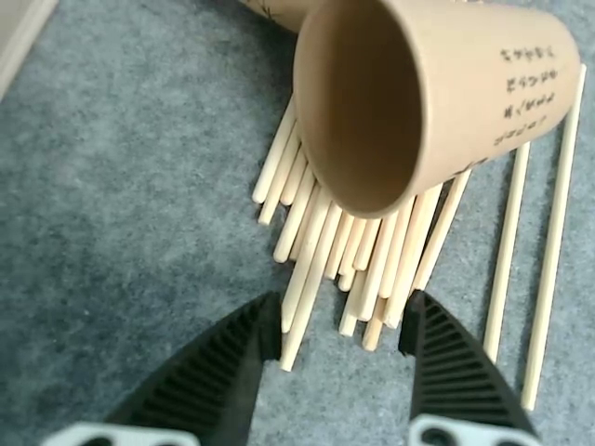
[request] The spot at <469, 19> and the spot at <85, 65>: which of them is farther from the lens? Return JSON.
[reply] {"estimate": "spot at <85, 65>"}
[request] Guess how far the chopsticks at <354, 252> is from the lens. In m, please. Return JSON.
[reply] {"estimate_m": 0.169}
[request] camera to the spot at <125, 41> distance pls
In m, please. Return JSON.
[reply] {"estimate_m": 0.181}
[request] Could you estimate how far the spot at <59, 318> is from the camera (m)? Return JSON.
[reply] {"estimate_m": 0.142}
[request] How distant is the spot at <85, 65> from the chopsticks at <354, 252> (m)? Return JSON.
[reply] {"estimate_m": 0.134}
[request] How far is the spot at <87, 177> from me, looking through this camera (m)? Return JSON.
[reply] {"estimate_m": 0.159}
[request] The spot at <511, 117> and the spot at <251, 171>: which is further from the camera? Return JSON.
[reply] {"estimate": "spot at <251, 171>"}
